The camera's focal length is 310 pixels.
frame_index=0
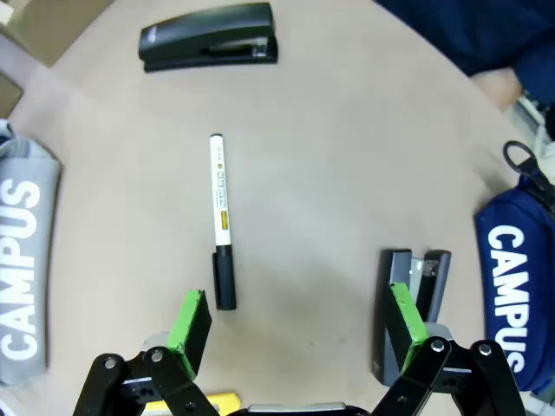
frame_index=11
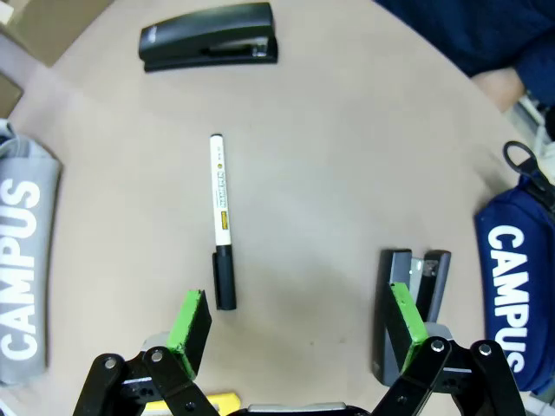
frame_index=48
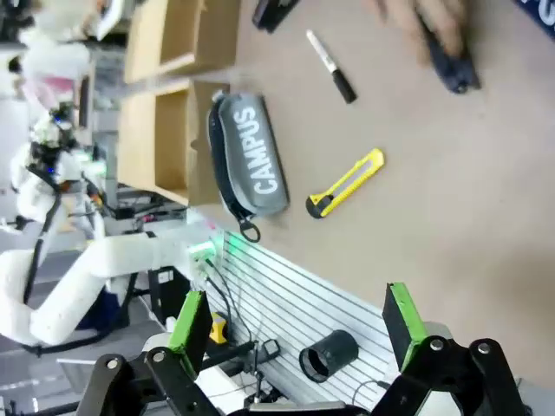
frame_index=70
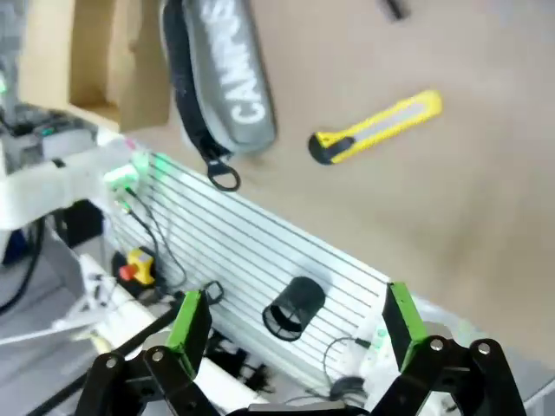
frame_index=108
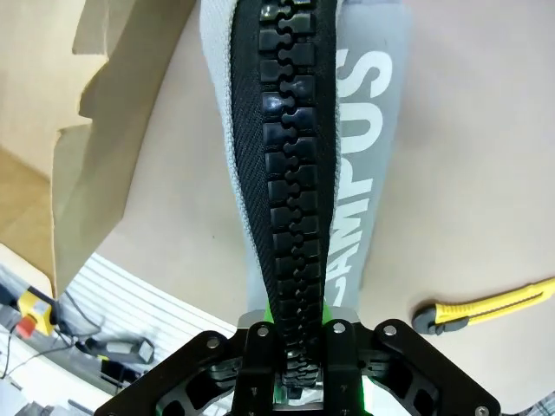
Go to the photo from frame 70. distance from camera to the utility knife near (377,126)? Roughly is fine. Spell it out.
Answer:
Twenty-nine centimetres
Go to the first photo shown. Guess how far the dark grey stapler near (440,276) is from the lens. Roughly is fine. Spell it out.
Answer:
Twenty-three centimetres
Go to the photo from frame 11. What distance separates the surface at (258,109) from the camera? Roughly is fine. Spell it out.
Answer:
Twenty-five centimetres
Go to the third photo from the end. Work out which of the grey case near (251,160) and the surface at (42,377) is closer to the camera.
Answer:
The grey case near (251,160)
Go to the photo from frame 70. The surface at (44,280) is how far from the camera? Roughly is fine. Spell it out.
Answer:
Three hundred forty-one centimetres
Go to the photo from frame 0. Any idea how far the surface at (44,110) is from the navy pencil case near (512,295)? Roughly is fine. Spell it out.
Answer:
Forty-eight centimetres
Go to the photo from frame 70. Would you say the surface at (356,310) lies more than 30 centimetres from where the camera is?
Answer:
Yes
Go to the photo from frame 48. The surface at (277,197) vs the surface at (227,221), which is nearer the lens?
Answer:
The surface at (277,197)
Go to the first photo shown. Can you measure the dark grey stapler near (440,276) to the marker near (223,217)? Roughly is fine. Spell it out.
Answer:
Eighteen centimetres
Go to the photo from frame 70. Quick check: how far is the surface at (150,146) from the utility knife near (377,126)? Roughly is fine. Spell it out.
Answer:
Thirty-six centimetres
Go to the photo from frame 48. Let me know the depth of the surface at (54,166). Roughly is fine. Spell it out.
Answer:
Seventy-nine centimetres
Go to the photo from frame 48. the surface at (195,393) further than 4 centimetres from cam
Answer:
Yes
